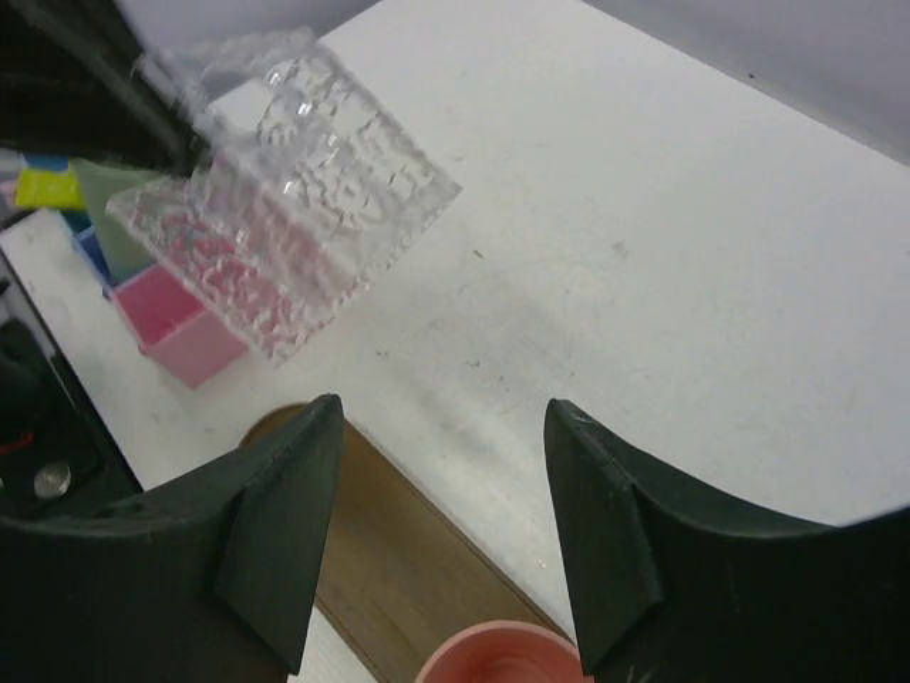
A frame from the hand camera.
(1) Is the pink bin at pixel [178, 333] less than 80 centimeters from where the fingers end? (Y/N)
Solution: Y
(2) Is the gripper going to be short of the green cup even after moving 10 centimeters in the direction it points? (Y/N)
Solution: Y
(3) Looking at the image, does the green cup sit to the right of the end effector? (Y/N)
Solution: N
